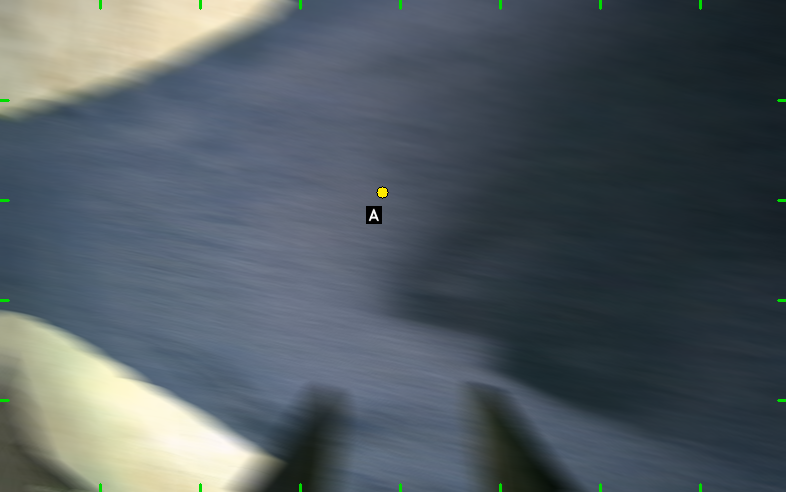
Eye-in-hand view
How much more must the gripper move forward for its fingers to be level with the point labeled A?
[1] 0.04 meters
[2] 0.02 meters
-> [1]
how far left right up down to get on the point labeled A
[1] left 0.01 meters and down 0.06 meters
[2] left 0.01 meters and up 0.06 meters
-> [2]
